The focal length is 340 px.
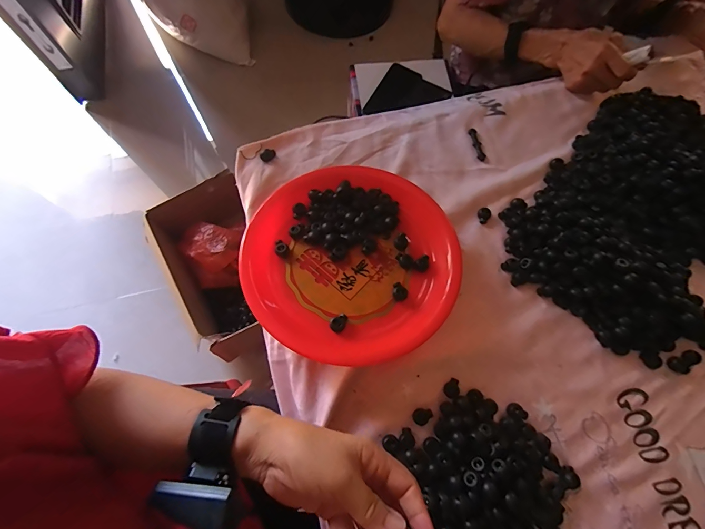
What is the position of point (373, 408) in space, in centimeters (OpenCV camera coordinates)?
(2.4, 16.7, 39.9)

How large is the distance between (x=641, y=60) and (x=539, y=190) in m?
0.228

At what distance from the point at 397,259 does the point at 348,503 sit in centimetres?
26.0

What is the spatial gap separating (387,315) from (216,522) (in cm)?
24.4

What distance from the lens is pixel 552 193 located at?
48.1 cm

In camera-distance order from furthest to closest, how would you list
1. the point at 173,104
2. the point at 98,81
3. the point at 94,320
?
the point at 173,104 → the point at 98,81 → the point at 94,320

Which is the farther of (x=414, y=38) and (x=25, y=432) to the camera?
(x=414, y=38)

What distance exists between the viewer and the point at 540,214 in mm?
460

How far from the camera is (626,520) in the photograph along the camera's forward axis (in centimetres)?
36.6

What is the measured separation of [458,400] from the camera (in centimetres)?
39.5

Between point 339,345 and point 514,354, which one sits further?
point 514,354

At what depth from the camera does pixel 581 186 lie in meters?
0.488

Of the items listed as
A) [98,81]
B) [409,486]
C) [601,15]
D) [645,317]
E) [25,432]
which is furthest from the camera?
[98,81]

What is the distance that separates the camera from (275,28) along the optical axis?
46.22 inches

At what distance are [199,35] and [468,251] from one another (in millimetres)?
1109

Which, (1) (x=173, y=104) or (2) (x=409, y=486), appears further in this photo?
(1) (x=173, y=104)

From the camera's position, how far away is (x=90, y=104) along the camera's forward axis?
1.074 meters

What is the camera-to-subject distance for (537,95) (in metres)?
0.551

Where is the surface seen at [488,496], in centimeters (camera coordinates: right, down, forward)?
(13.9, 23.7, 35.2)

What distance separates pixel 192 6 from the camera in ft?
3.278

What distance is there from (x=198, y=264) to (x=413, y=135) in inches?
23.61

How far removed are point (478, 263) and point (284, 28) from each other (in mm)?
1153

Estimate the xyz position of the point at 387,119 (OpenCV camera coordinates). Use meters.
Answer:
(0.054, -0.225, 0.533)
